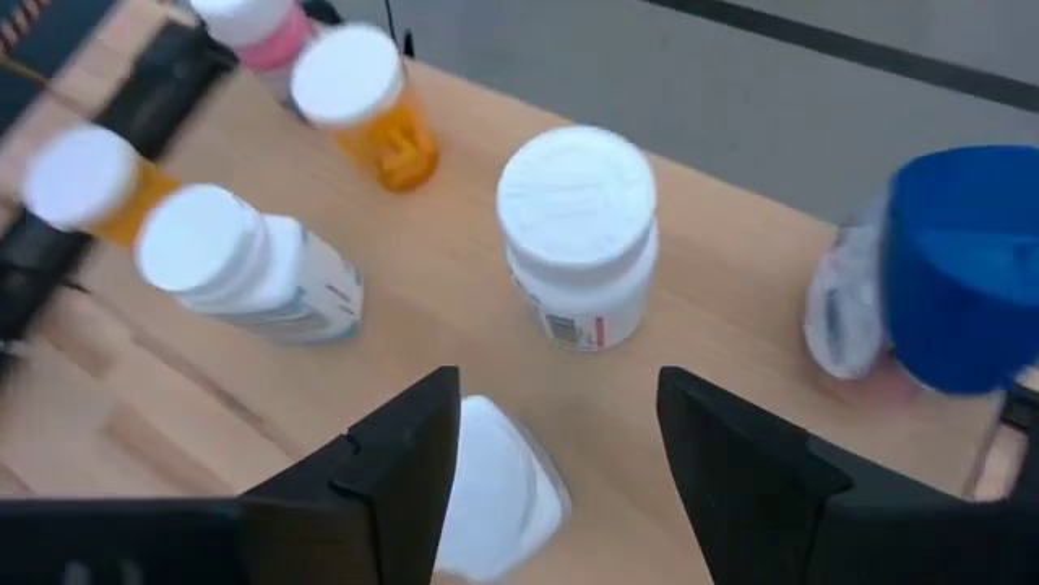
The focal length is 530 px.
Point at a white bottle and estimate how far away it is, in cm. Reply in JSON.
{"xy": [247, 268], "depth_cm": 17.8}
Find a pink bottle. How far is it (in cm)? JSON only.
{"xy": [265, 26], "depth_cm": 23.1}
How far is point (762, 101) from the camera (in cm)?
127.5
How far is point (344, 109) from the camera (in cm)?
20.3
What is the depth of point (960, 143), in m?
1.177
